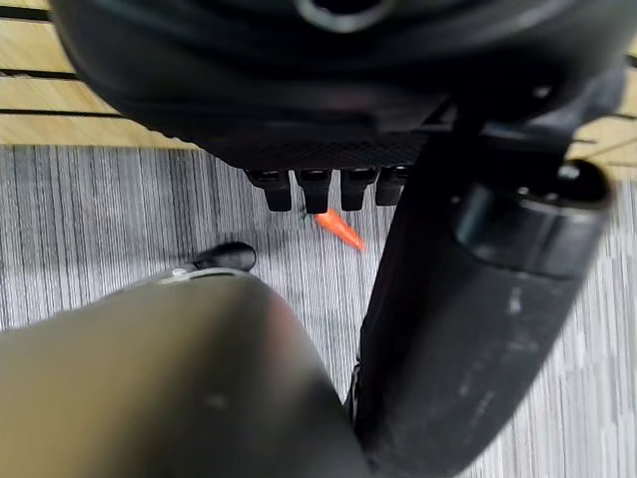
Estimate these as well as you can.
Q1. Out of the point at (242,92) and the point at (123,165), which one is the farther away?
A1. the point at (123,165)

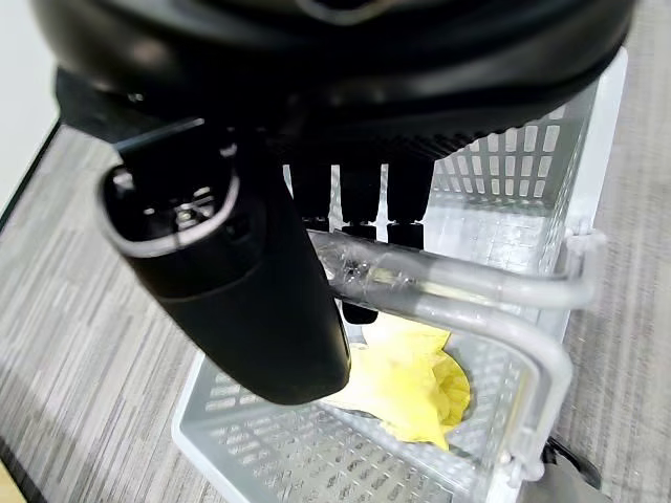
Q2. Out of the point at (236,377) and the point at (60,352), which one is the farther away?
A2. the point at (60,352)

